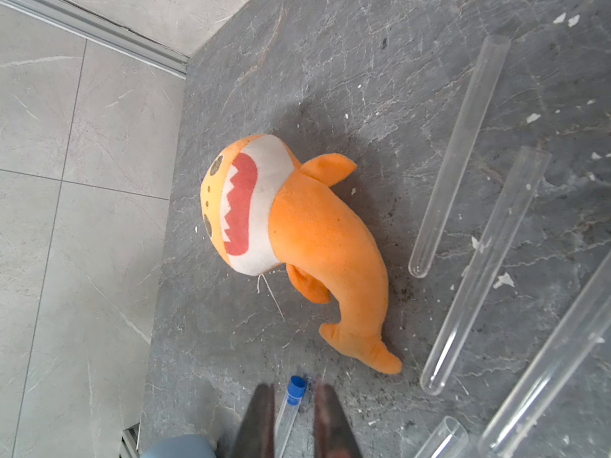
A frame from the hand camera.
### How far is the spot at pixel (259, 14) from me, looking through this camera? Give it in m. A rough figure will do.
That's 0.47 m.

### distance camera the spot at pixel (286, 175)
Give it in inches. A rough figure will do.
Roughly 11 in from the viewpoint.

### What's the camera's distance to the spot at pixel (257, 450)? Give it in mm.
I'd estimate 74 mm.

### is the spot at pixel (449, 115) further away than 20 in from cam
no

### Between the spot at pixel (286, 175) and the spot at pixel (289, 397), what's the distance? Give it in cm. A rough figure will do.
Around 18 cm, point to point.

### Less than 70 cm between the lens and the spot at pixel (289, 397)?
yes

